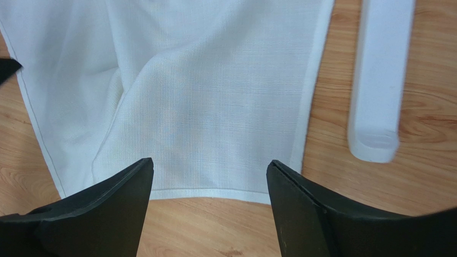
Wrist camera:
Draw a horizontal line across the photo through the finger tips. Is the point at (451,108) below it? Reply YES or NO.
NO.
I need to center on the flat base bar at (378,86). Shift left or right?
right
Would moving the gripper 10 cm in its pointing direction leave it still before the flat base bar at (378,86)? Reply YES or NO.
NO.
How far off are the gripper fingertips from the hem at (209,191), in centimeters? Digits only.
11.1
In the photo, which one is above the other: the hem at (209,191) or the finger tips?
The finger tips.
